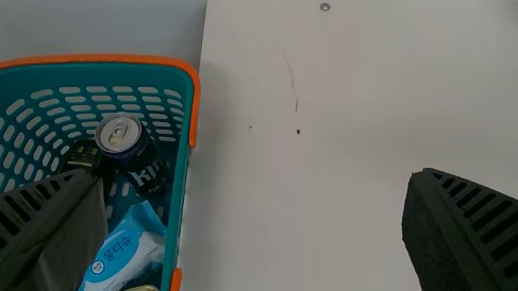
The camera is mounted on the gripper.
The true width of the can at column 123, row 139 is 4.9 cm.
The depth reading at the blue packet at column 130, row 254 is 51.7 cm.
